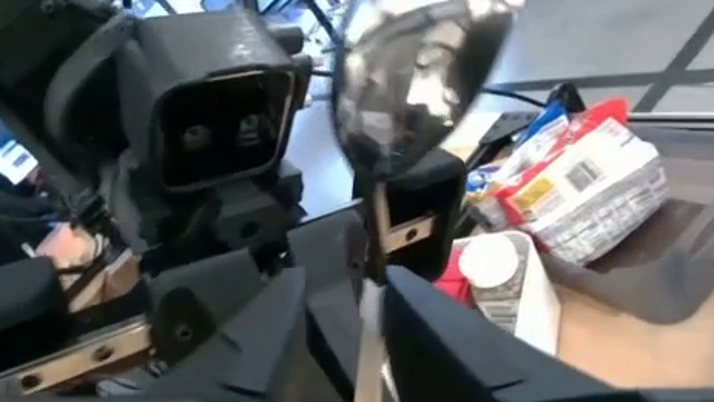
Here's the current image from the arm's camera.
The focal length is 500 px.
1. distance from pixel (x=175, y=264) to pixel (x=475, y=333) (cm)?
10.8
2. Please report the distance between the lens and pixel (x=14, y=291). Give it in cm.
12.0
3. is pixel (x=242, y=370) closer than 10cm to the camera
yep
4. Is it the case that pixel (x=475, y=333) is closer to the camera than pixel (x=272, y=93)?
yep
5. How long would a straight line from pixel (x=272, y=93) to pixel (x=651, y=159) be (cm)?
40.8
